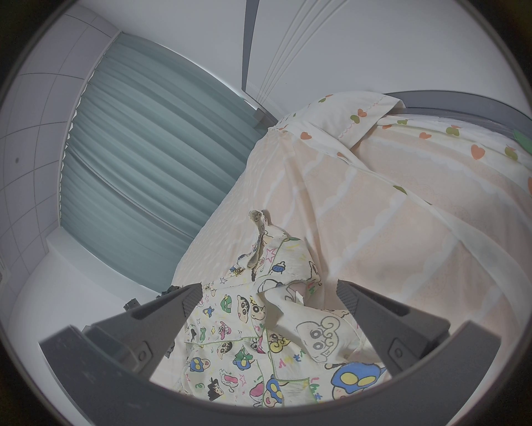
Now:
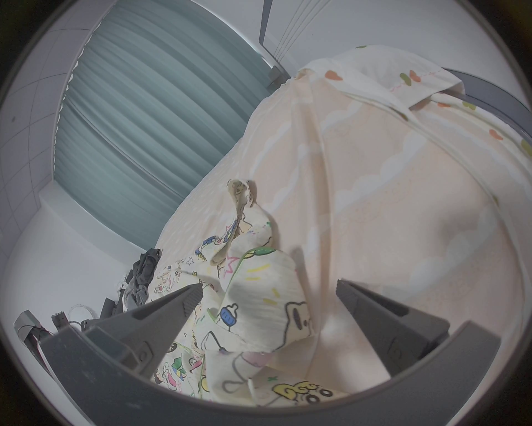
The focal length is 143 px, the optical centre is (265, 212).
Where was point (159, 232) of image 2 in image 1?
[172, 272]
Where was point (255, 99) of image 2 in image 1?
[246, 139]
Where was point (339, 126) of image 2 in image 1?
[312, 171]
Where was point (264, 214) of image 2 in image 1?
[280, 229]
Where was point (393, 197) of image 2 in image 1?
[344, 204]
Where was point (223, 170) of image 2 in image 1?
[231, 207]
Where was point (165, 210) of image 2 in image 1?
[175, 250]
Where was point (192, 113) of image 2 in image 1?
[192, 158]
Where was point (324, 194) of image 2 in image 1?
[310, 211]
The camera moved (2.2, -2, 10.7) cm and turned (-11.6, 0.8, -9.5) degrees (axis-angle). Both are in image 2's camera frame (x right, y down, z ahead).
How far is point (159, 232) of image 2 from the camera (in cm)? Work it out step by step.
Same point in image 1: (172, 272)
Lens distortion: too large to triangulate
Depth by eye: about 201.2 cm
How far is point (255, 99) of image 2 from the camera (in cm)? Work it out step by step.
Same point in image 1: (246, 139)
Lens distortion: too large to triangulate
Depth by eye: about 113.2 cm
